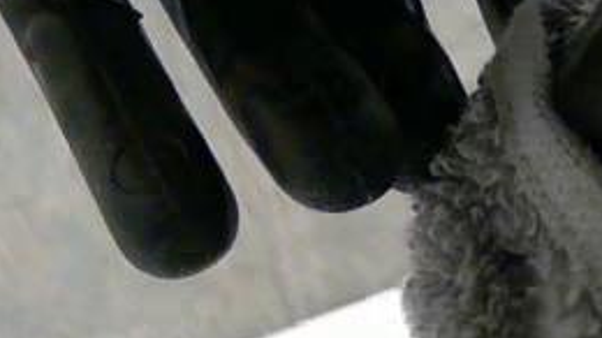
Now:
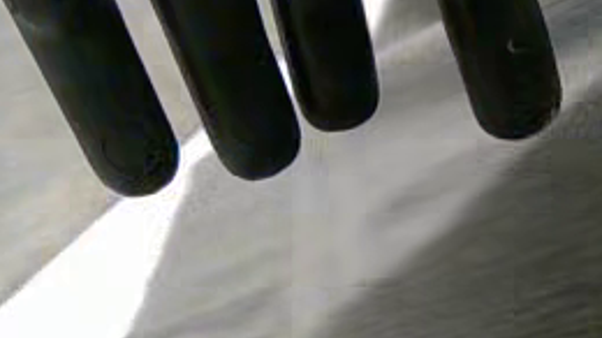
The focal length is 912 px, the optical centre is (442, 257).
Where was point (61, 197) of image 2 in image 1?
out of view
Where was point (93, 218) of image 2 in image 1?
out of view
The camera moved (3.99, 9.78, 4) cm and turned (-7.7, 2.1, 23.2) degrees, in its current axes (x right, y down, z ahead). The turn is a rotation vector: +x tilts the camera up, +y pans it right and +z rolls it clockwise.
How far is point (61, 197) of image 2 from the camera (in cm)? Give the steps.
In image 1: out of view, so can't triangulate
Depth by eye ~ 57.8 cm
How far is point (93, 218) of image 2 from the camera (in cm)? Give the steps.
In image 1: out of view, so can't triangulate
Depth by eye ~ 58.8 cm
